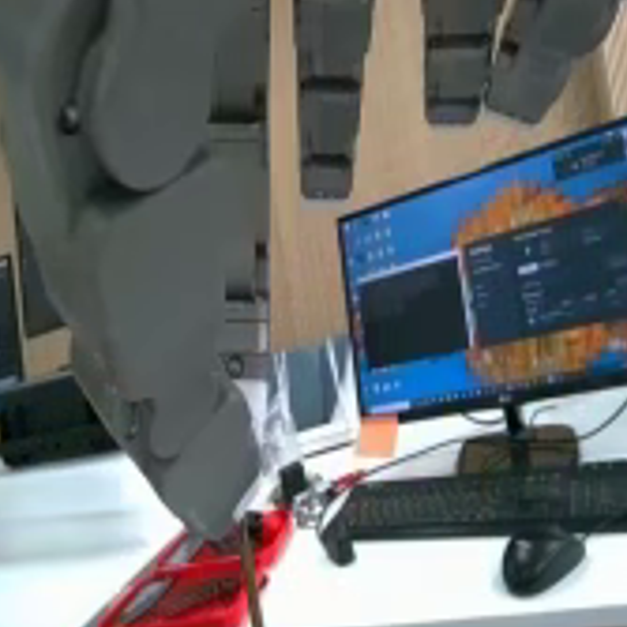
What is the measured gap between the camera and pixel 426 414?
965 millimetres

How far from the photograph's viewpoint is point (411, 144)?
8.713 ft

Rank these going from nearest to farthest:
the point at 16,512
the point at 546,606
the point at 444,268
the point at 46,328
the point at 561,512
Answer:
the point at 546,606 < the point at 561,512 < the point at 444,268 < the point at 16,512 < the point at 46,328

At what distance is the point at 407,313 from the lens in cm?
98.7

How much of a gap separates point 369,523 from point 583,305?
445mm

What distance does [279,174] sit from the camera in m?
2.83

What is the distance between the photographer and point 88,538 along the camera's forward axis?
41.24 inches

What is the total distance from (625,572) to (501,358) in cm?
37.5

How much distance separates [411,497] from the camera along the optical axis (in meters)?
0.85

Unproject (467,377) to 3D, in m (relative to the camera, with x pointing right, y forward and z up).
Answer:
(0.277, 0.935, -0.086)

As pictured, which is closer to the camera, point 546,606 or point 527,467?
point 546,606

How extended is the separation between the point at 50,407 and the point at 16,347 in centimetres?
35.7

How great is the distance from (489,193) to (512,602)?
0.55m

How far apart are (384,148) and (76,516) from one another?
6.862 feet

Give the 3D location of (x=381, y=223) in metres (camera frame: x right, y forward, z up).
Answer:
(0.133, 1.016, 0.135)

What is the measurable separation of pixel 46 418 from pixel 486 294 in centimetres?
92.6

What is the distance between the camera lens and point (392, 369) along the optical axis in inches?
39.25

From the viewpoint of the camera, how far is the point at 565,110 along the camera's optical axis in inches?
95.31

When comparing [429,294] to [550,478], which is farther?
[429,294]

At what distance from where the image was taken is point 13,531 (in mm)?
1117

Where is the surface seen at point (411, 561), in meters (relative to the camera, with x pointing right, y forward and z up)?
(0.132, 0.706, -0.253)

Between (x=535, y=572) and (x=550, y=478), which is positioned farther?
(x=550, y=478)

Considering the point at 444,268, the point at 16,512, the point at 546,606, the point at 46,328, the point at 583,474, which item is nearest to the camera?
the point at 546,606
